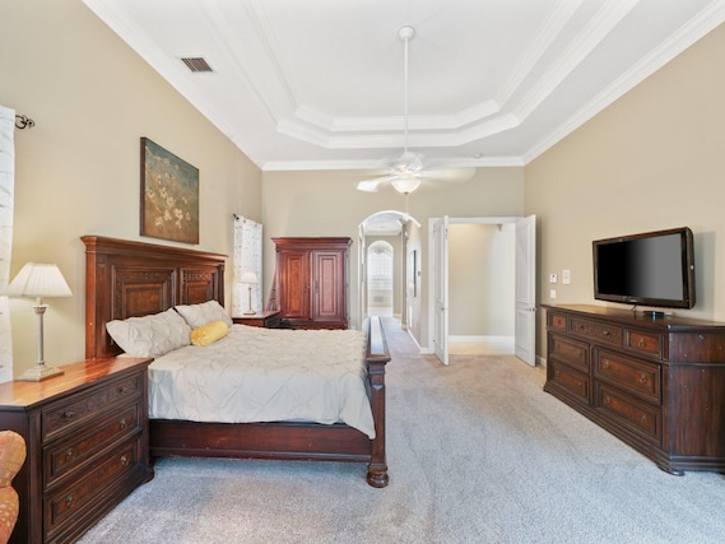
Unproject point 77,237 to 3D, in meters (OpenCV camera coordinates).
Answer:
(-1.93, -0.23, 2.28)

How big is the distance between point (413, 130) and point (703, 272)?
11.5 feet

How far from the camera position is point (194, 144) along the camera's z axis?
12.2 feet

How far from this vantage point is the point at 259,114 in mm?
4125

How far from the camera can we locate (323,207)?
5.86 meters

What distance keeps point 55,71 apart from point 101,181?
2.30 ft

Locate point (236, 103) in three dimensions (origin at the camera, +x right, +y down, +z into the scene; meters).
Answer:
(-1.43, -1.90, 3.87)

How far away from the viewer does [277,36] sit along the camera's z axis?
9.89 ft

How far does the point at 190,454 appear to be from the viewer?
235 cm

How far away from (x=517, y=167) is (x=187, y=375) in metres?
5.62

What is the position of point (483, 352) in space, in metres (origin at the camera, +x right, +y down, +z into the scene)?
(2.07, 1.38, 6.01)

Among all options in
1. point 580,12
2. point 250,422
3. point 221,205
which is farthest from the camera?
point 221,205

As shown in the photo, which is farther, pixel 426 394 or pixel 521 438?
pixel 426 394

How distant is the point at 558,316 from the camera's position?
384 centimetres

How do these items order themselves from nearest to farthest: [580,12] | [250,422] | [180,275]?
[250,422], [580,12], [180,275]

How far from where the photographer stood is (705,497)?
2192 mm

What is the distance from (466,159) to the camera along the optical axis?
5.68 m

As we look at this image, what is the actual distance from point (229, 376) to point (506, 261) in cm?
599

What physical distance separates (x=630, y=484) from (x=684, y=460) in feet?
1.63

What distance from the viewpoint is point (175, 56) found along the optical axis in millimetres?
3046

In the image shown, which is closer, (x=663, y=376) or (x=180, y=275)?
(x=663, y=376)

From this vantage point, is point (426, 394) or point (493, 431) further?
point (426, 394)

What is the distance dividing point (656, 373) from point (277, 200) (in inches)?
207
